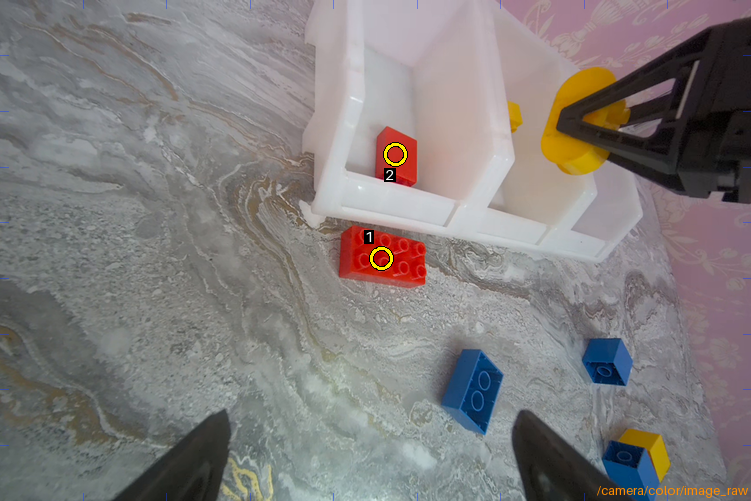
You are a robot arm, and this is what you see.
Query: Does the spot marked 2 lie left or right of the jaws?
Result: Right.
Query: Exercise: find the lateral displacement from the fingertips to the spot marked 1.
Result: Right 0.009 meters.
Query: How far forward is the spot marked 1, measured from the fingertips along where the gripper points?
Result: 0.122 meters.
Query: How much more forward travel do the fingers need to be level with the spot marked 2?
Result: 0.186 meters.
